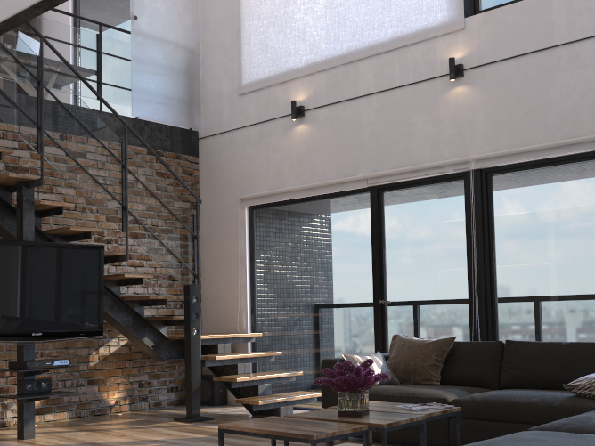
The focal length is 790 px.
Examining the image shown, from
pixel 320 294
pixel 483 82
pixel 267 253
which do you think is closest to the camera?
pixel 483 82

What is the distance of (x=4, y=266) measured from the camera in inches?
228

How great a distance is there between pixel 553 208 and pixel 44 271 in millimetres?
3925

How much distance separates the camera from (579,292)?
587 cm

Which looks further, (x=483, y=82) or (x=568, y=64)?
(x=483, y=82)

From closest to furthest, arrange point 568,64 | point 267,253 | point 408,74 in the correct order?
point 568,64 < point 408,74 < point 267,253

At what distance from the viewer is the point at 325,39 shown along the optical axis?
757 centimetres

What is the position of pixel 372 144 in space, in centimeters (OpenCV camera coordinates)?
(67, -70, 712)

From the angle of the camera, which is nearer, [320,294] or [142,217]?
[142,217]

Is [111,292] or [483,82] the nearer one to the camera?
[483,82]

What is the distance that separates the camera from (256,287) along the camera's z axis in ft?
26.4

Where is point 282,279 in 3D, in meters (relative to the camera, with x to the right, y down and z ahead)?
(-0.15, 0.56, 7.81)

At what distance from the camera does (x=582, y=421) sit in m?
3.66

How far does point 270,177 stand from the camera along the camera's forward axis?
793 cm

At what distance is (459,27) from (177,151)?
3286 millimetres

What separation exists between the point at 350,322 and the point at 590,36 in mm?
3099

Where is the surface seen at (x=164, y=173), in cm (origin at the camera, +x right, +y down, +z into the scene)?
(-140, -52, 827)

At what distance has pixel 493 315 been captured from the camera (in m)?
6.29

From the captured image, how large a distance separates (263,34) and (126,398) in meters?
3.90

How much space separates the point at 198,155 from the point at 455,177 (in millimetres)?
3169

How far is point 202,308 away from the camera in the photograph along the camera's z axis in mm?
8458

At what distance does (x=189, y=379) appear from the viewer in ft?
22.5

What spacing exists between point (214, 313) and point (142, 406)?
1228 mm
